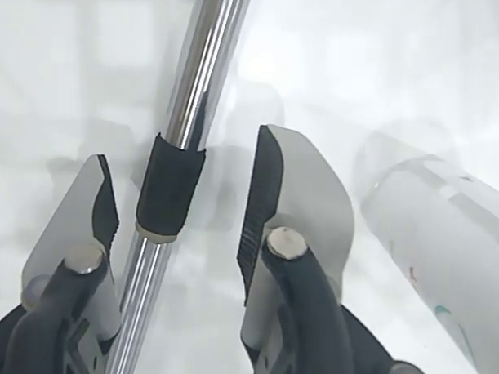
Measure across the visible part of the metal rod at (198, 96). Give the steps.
Real size ≈ 1.6 cm
Edges: (173, 89), (217, 102)
Apparent size = √((217 - 173)² + (102 - 89)²) = 46 px
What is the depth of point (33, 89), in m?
0.146
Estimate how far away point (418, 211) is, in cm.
12.1
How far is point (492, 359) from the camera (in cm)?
8.2
